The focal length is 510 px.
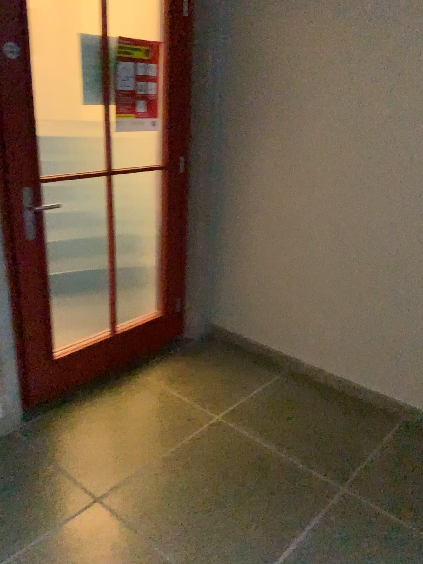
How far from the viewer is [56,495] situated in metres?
1.97

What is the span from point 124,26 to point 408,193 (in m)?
1.77

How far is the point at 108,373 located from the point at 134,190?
3.60 feet

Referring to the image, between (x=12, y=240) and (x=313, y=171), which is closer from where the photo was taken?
(x=12, y=240)

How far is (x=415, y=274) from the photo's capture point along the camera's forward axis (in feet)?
7.71

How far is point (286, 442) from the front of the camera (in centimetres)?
234

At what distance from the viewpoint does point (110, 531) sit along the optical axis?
182 centimetres

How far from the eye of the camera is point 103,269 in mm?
2623

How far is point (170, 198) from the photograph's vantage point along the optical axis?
293 centimetres

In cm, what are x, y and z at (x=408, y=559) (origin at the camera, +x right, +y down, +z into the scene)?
(69, 98, 178)

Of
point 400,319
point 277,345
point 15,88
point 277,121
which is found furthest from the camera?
point 277,345

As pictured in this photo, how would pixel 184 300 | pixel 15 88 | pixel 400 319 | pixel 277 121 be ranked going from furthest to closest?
pixel 184 300 → pixel 277 121 → pixel 400 319 → pixel 15 88

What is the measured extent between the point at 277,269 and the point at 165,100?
1098 millimetres

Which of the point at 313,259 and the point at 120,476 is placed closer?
the point at 120,476

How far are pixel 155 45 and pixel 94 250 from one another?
3.52ft

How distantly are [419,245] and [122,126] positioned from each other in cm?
153

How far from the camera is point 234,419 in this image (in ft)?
8.15

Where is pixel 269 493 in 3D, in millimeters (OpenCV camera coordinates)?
(237, 853, 2040)

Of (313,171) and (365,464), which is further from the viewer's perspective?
(313,171)

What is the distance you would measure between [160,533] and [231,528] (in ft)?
0.86

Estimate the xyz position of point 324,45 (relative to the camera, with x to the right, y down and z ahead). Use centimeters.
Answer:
(53, -111, 237)

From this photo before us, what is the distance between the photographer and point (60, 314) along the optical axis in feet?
8.25

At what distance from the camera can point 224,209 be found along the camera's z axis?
9.86 feet
